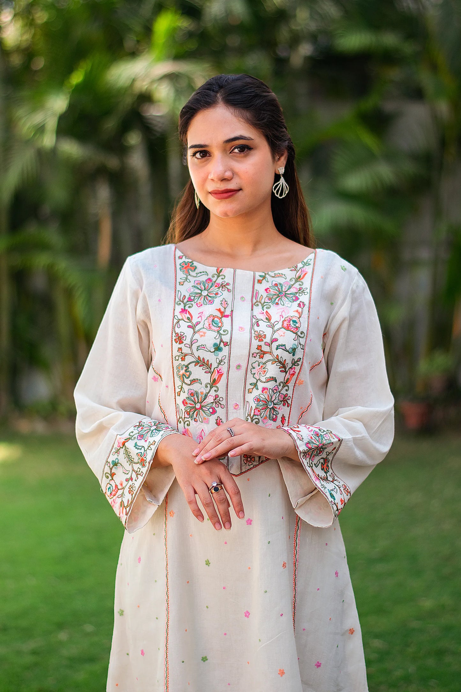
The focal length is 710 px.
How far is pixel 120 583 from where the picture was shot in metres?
1.42

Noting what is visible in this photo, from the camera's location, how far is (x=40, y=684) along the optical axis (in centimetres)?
226

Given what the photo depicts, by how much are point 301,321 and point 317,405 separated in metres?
0.19

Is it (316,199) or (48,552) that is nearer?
(48,552)

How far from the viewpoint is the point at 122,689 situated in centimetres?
139

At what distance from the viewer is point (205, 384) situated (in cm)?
134

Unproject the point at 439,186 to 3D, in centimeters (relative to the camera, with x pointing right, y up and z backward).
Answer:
(164, 125, -556)

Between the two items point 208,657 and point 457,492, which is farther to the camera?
point 457,492

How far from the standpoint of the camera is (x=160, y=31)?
4551 mm

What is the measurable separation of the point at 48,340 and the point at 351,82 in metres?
3.48

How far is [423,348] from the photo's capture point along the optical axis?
571 cm

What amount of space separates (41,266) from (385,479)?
10.6 feet

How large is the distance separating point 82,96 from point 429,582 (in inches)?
156

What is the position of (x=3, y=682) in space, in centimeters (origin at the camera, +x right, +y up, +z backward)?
(-73, -108, -227)

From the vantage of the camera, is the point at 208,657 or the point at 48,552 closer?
the point at 208,657

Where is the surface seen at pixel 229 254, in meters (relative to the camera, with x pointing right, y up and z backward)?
(0.00, 0.19, -1.44)

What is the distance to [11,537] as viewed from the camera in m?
3.56

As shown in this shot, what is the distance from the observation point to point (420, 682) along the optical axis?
2229mm

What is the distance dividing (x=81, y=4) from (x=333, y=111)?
2254mm

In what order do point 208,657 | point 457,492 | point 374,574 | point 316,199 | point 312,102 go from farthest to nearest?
point 312,102 > point 316,199 > point 457,492 > point 374,574 > point 208,657

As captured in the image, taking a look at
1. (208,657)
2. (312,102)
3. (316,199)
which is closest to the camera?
(208,657)

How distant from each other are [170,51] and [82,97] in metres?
0.75

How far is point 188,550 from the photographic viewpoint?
4.44ft
